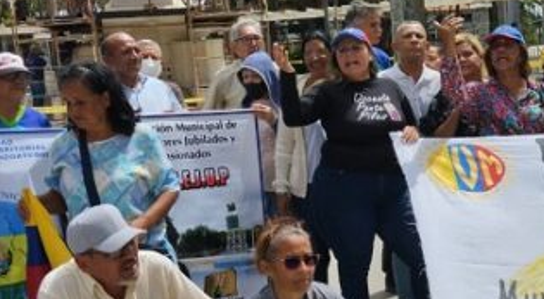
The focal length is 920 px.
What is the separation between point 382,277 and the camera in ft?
22.1

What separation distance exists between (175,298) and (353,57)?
171cm

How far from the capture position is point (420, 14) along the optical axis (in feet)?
51.9

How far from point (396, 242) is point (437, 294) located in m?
0.88

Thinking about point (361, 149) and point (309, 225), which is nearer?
point (361, 149)

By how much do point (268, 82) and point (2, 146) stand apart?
170 centimetres

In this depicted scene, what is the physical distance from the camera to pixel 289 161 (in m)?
5.37

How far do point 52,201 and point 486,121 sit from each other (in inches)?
81.8

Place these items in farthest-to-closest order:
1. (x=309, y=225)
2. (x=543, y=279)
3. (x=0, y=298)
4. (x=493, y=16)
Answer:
(x=493, y=16) > (x=309, y=225) > (x=0, y=298) > (x=543, y=279)

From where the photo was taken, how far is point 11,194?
4.48 m

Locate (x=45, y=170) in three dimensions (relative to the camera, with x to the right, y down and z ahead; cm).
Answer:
(-105, 10, 439)

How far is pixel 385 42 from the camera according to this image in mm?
25799

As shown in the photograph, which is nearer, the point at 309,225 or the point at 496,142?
the point at 496,142

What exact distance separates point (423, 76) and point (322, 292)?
87.2 inches

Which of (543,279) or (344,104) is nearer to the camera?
(543,279)

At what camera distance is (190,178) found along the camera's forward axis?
5.03 m

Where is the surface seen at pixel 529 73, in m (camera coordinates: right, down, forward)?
(1.32, -0.39, 4.62)

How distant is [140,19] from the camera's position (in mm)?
20289

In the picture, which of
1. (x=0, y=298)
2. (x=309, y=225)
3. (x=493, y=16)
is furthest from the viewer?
(x=493, y=16)

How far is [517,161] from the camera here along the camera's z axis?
4.10 meters

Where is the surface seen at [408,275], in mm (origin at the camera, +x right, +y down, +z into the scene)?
(753, 696, 4998)

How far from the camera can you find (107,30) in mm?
20116

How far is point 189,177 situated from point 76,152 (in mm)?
1165
